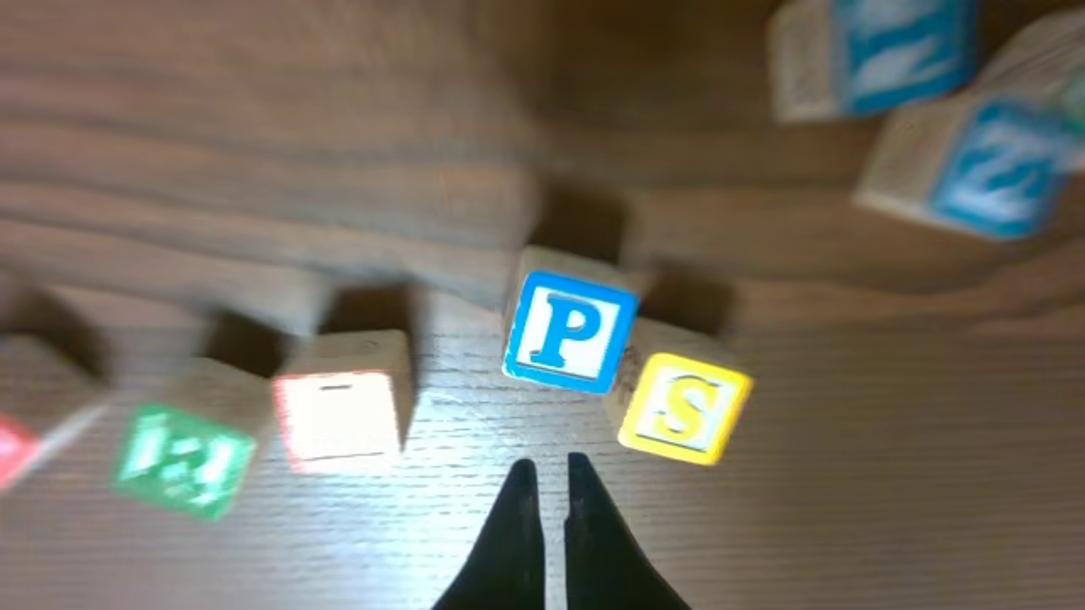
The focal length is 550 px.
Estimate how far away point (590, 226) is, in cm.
16.7
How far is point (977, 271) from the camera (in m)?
0.181
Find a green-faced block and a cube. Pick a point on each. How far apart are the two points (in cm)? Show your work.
Green-faced block: at (187, 456), depth ≈ 14.7 cm
Cube: at (344, 387), depth ≈ 14.5 cm
Gap across the image ≈ 4.8 cm
Depth gap = 14.7 - 14.5 = 0.2 cm
Total distance = √(gap across the image² + depth gap²) = √(4.8² + 0.2²) = 4.8 cm
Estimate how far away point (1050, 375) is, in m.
0.194
